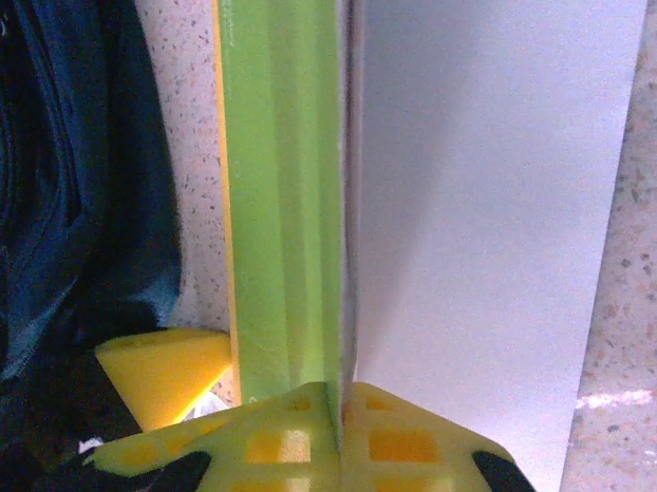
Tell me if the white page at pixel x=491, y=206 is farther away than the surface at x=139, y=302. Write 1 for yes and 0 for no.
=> 0
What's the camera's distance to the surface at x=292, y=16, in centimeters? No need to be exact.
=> 15cm
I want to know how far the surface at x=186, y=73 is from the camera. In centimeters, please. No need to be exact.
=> 19cm
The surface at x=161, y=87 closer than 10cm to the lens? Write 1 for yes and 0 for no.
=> 0
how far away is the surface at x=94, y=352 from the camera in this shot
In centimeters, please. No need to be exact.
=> 19cm
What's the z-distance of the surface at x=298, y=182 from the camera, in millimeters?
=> 161mm
